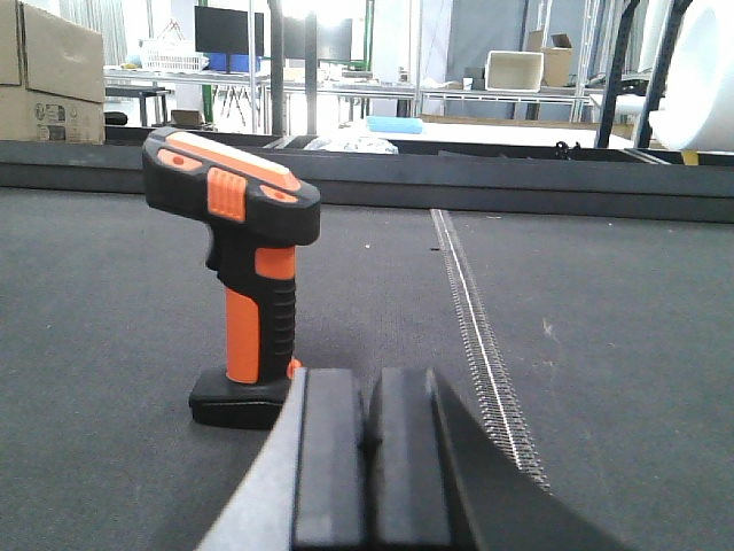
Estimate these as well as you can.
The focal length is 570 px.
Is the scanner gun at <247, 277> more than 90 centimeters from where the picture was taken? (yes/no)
No
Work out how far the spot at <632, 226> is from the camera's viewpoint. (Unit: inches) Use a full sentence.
From the viewpoint of this photo, the spot at <632, 226> is 34.2 inches away.
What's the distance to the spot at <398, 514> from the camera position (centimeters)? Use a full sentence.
The spot at <398, 514> has a depth from the camera of 7.8 centimeters.
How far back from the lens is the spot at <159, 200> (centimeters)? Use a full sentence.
From where the picture was taken, the spot at <159, 200> is about 31.3 centimeters away.
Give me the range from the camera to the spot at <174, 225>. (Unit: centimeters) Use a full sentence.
The spot at <174, 225> lies at roughly 79.1 centimeters from the camera.
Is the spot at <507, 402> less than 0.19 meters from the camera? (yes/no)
No
